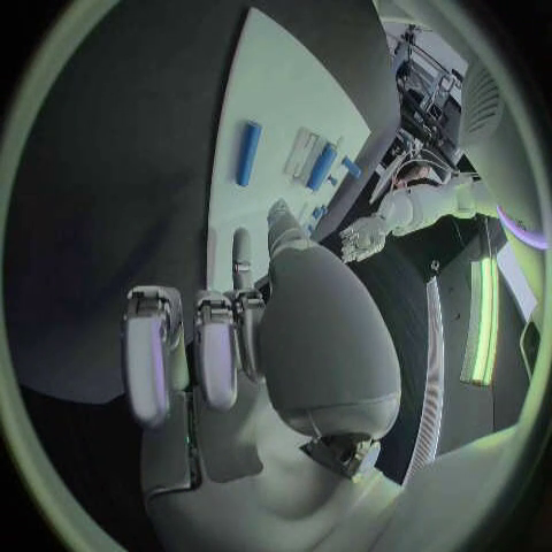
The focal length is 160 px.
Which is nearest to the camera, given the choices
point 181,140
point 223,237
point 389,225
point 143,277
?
point 181,140

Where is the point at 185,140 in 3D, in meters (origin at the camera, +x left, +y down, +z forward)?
(0.067, -0.083, 0.092)

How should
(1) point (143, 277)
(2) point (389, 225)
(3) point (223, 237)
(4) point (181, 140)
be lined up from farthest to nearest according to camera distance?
(2) point (389, 225) > (3) point (223, 237) > (1) point (143, 277) > (4) point (181, 140)

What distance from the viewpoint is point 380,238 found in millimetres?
350

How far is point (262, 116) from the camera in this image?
4.60 inches

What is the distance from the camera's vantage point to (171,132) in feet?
0.262

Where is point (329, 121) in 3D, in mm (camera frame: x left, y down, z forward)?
(-82, -179, 175)

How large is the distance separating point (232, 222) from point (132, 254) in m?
0.121

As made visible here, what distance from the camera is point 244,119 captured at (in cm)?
10.8

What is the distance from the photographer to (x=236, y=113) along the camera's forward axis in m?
0.099

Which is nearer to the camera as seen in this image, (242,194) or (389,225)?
(242,194)

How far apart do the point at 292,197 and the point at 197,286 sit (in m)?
0.201

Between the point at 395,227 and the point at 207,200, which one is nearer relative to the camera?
the point at 207,200

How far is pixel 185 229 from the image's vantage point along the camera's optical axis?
15.0 centimetres

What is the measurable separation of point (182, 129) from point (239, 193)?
0.294 ft

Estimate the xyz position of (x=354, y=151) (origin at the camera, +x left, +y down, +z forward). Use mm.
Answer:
(-199, -240, 300)

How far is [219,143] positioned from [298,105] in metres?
0.095

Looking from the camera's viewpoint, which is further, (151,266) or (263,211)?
(263,211)

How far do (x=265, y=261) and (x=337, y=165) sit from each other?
0.238 metres

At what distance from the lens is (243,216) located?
0.200 m

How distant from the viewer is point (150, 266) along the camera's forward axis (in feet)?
0.459

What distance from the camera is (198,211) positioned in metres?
0.147

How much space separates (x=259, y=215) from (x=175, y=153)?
143 mm
